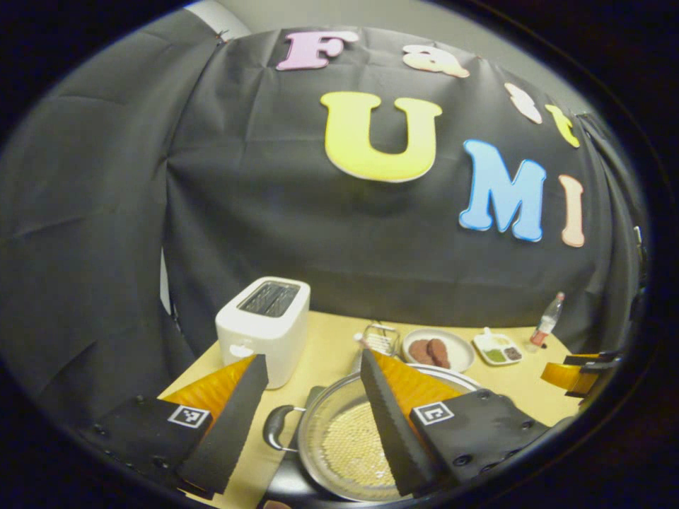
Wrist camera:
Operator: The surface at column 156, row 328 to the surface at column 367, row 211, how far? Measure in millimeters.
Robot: 829 millimeters
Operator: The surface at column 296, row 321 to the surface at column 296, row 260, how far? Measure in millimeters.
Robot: 311 millimeters
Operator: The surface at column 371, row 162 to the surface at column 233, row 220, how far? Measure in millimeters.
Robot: 458 millimeters
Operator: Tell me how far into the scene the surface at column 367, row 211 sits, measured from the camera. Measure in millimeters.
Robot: 613 millimeters
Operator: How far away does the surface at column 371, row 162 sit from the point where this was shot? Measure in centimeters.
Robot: 57.5 centimeters
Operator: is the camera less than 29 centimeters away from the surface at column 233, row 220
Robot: no
